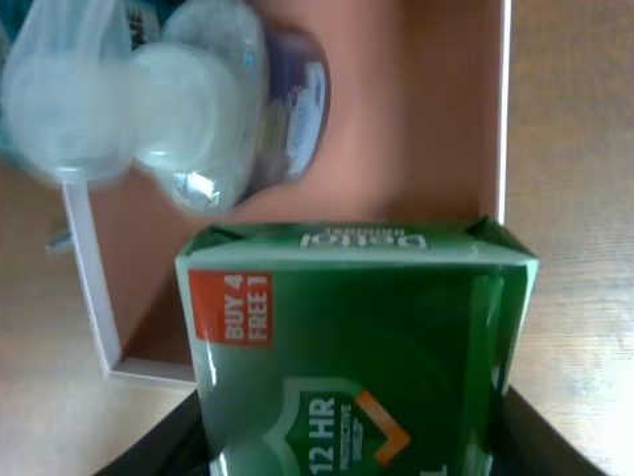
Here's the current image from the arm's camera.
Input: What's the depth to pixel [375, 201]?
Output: About 256 millimetres from the camera.
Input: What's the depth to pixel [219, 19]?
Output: About 155 millimetres from the camera.
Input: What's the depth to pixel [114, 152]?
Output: About 110 millimetres from the camera.
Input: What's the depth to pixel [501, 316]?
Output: About 60 millimetres from the camera.
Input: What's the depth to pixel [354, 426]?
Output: About 66 millimetres from the camera.
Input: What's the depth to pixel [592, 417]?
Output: About 254 millimetres from the camera.
